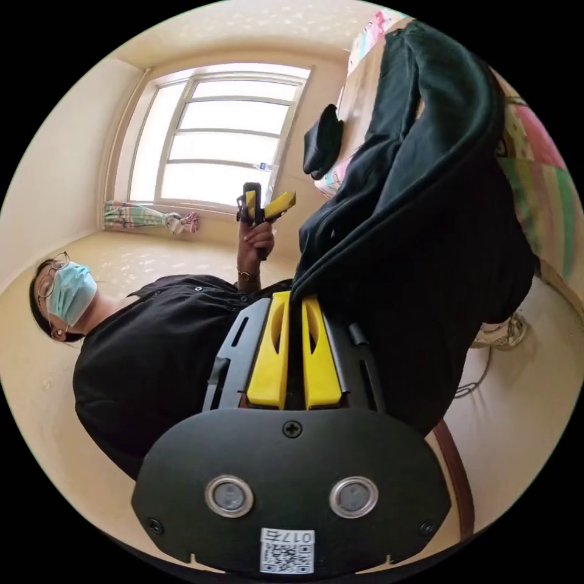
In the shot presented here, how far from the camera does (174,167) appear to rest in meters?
1.270

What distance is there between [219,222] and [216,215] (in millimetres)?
82

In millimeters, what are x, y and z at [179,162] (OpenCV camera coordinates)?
(-1232, -1474, 1249)

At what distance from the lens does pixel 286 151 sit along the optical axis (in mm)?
1172

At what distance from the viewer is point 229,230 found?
1525 millimetres

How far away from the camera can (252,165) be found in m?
1.346

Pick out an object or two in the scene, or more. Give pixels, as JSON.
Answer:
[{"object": "black pants", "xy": [425, 201]}]

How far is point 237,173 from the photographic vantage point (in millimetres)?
1382

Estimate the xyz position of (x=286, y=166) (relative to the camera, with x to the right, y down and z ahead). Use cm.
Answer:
(-4.9, -117.0, 125.0)

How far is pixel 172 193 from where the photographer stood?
55.53 inches

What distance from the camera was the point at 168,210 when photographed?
140.5cm

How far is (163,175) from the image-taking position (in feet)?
4.237

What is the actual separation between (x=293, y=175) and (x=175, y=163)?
134.9cm
